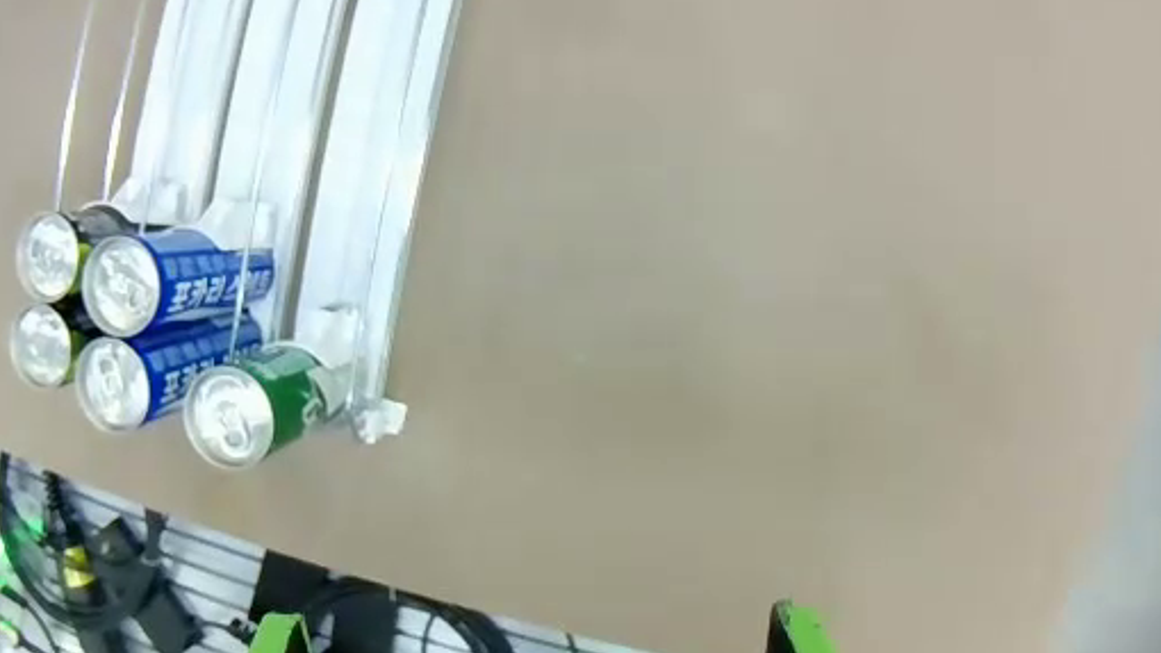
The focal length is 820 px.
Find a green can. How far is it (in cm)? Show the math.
Position in the image: (262, 403)
Edge pixels: (247, 358), (289, 442)
Size in the image = sqrt((289 - 247)**2 + (442 - 358)**2) = 94 px
Physical size ~ 4.6 cm
Depth = focal length * physical size / size in the image = 820 * 4.6 / 94 = 40.1 cm
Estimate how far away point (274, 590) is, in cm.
71.4
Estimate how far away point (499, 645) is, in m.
0.701
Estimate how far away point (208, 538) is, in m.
0.728
